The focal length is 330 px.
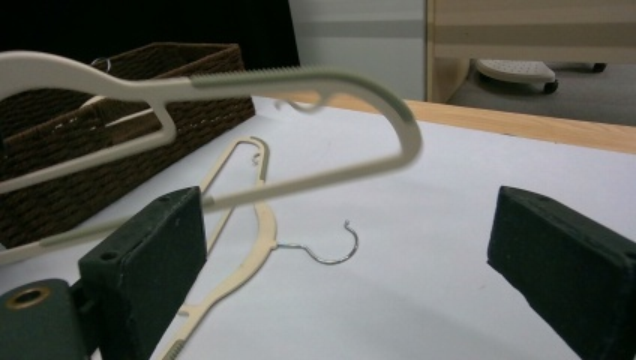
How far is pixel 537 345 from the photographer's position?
0.21 metres

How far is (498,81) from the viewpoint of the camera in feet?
5.90

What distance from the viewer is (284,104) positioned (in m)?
0.59

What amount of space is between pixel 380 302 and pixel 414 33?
1.40 meters

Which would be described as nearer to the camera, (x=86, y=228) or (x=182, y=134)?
(x=86, y=228)

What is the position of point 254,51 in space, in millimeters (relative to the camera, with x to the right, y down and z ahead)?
(-296, -600, 1525)

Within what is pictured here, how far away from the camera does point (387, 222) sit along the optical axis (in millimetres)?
316

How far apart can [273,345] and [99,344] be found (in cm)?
20.0

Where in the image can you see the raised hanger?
[287, 77]

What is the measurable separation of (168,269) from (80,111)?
1.286 feet

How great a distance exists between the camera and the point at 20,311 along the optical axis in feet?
0.17

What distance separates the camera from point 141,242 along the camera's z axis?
0.07m

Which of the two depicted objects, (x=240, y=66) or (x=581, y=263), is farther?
(x=240, y=66)

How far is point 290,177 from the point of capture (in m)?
0.40

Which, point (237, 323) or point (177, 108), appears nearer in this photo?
point (237, 323)

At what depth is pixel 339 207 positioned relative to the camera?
345 millimetres

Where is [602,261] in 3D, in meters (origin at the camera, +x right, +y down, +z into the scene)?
(0.055, 0.016, 0.062)

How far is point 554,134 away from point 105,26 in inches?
50.56
